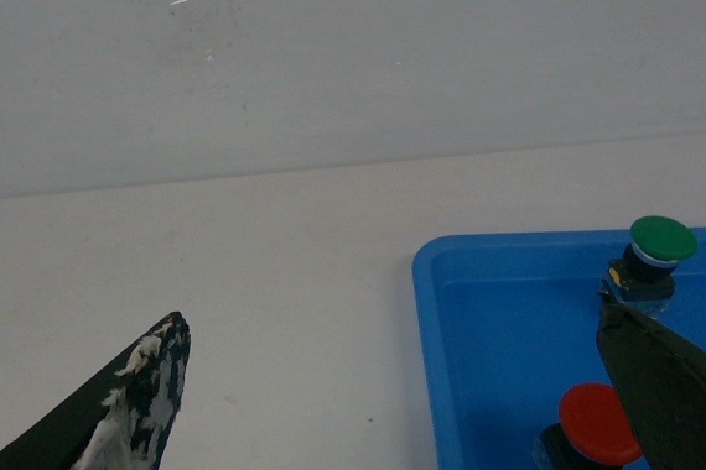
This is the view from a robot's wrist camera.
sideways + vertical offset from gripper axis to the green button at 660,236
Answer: 184 millimeters to the right; 99 millimeters down.
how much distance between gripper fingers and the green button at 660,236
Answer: Around 281 millimeters.
